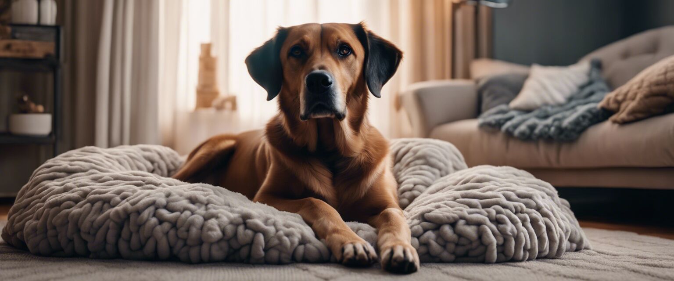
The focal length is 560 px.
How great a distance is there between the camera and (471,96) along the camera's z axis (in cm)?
365

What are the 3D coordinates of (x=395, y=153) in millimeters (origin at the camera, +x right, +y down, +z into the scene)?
(234, 50, 2266)

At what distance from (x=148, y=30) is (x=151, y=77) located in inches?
12.2

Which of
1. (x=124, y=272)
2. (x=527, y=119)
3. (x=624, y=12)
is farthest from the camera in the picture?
(x=624, y=12)

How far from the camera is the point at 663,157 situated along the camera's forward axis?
2141 millimetres

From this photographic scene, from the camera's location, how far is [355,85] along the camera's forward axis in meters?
1.74

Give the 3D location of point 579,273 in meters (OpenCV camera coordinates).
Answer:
(0.52, 0.29, 1.21)

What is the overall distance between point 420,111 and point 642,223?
55.5 inches

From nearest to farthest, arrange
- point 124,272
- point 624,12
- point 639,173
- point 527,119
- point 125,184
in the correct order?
point 124,272 → point 125,184 → point 639,173 → point 527,119 → point 624,12

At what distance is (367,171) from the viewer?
1660mm

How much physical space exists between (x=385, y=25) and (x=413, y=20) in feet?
0.84

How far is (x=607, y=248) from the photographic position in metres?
1.63

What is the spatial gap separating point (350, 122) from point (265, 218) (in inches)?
20.1

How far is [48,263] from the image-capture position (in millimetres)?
1252

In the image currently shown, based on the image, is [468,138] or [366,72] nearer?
[366,72]

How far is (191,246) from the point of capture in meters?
1.26

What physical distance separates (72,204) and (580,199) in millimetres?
3093

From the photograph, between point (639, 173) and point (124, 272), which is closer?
point (124, 272)

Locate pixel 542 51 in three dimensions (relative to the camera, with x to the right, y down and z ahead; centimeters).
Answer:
(174, -75, 477)

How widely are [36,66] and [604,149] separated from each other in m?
3.02

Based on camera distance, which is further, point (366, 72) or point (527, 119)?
point (527, 119)

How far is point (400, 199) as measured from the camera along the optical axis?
191cm

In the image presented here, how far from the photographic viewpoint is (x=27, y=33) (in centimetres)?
317
